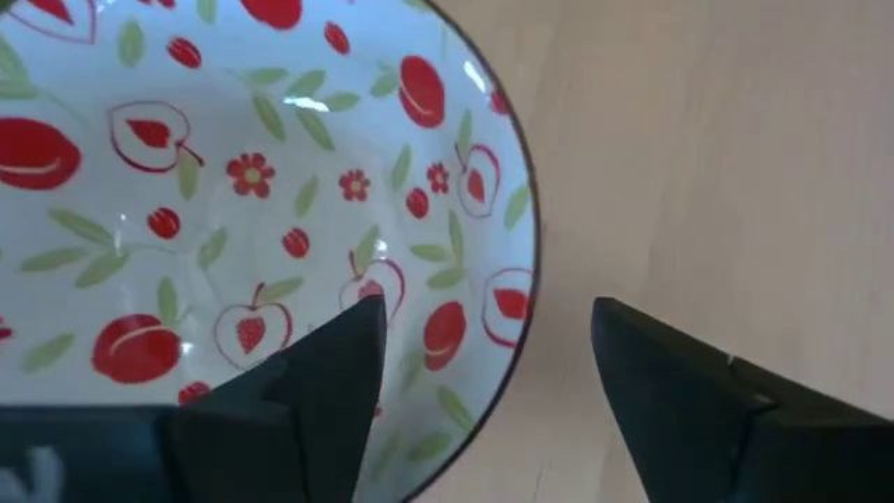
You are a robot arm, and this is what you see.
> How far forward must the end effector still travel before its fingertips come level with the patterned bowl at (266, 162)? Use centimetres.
6.4
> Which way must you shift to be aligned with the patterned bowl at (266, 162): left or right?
left
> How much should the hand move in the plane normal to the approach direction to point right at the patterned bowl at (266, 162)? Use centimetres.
left by 7.3, up by 2.8
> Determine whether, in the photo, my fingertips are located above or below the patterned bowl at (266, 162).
below
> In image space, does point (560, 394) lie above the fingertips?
no
